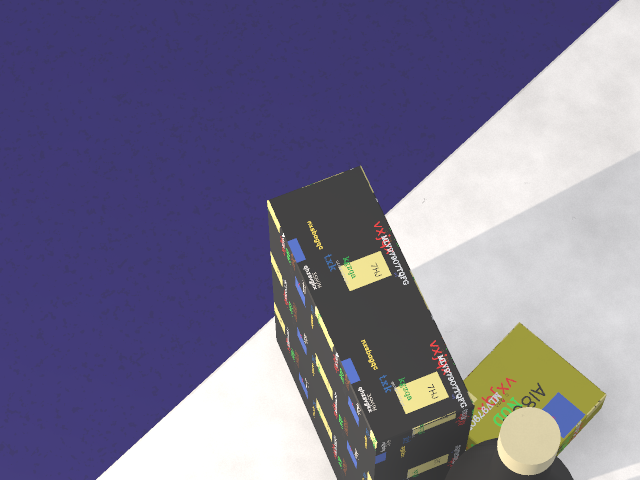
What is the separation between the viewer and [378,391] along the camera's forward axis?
1.044m

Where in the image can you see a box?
(362, 336)

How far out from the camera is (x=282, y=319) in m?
1.221

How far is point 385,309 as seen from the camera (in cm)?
106.4

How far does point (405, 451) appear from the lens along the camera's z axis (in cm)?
106.5

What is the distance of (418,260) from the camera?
4.316 ft

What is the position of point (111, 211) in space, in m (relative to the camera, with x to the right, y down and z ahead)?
(-0.225, -0.031, 2.066)

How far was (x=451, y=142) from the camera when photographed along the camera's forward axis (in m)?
2.099

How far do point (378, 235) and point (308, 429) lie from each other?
0.227 m

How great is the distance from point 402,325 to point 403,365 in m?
0.024

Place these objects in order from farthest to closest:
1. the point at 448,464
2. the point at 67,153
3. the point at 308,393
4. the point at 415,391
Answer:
1. the point at 67,153
2. the point at 308,393
3. the point at 448,464
4. the point at 415,391

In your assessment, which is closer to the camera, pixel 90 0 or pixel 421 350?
pixel 421 350

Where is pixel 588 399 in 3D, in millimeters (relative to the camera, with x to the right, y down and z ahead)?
(174, 103, 1243)

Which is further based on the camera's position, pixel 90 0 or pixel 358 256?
pixel 90 0

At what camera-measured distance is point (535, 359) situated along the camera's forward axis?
4.116 feet

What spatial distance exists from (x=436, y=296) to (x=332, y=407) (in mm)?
185

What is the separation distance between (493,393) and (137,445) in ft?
0.774

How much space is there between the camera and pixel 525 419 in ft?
3.119
